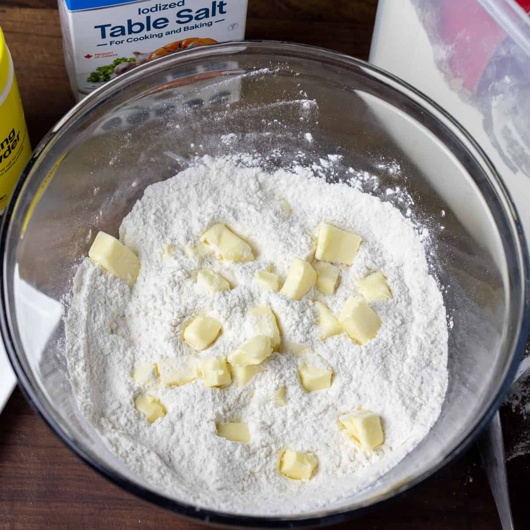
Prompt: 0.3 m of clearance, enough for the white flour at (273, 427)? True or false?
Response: True.

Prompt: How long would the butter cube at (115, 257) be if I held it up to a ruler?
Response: 0.028 m.

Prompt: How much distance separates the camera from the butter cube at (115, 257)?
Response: 0.509 m.

